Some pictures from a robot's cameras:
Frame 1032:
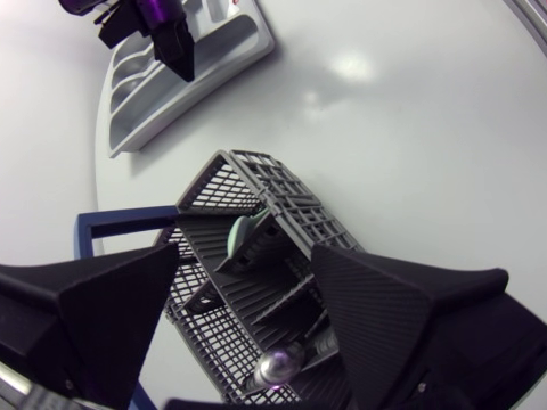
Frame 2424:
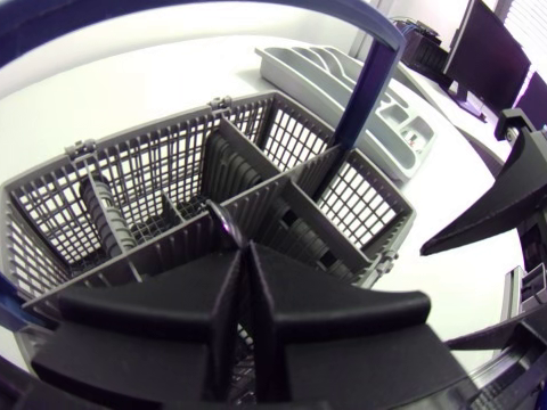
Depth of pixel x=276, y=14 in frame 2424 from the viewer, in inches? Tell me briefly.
It's 26.4 inches away.
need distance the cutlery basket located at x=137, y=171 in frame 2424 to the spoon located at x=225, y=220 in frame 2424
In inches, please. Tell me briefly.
My estimate is 3.9 inches.
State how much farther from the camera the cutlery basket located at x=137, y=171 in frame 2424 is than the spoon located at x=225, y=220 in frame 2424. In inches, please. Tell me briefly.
2.3 inches behind.
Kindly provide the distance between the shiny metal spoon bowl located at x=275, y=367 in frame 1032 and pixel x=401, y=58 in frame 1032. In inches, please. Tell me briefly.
I'd say 11.7 inches.
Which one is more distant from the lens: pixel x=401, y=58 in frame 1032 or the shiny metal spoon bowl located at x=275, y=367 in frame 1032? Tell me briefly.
Probably pixel x=401, y=58 in frame 1032.
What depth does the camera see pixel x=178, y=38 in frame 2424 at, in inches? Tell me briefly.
Looks like 19.9 inches.
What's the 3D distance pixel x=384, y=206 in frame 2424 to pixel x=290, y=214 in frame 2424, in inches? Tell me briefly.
It comes to 8.5 inches.
